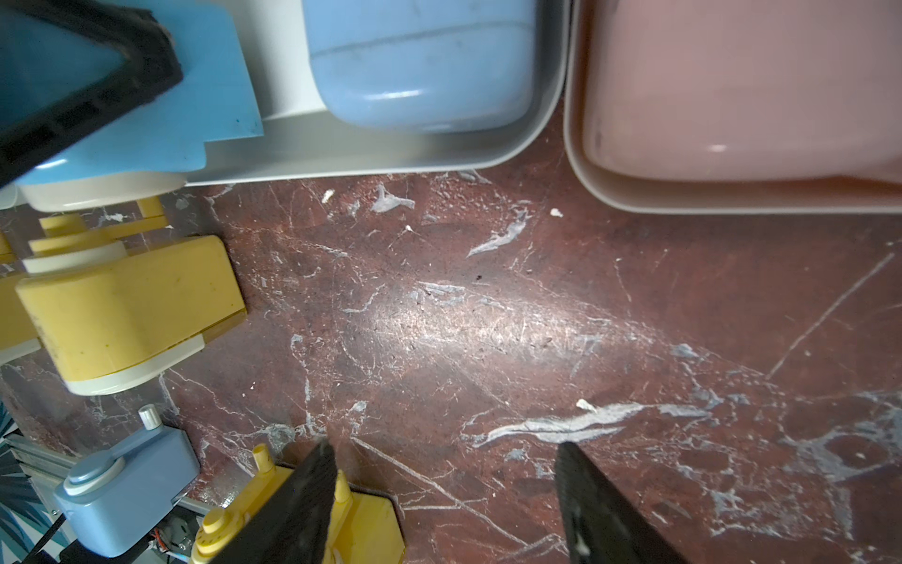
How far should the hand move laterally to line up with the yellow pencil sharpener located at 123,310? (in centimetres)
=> 16.6 cm to the left
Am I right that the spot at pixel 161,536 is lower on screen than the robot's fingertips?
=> Yes
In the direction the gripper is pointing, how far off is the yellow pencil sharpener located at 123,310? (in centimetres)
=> 7.5 cm
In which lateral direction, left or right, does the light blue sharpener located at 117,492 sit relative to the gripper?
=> Left
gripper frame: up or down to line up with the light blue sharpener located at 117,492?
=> Down
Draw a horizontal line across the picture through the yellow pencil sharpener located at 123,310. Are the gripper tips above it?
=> No
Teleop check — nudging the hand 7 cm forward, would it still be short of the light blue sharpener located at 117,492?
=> Yes
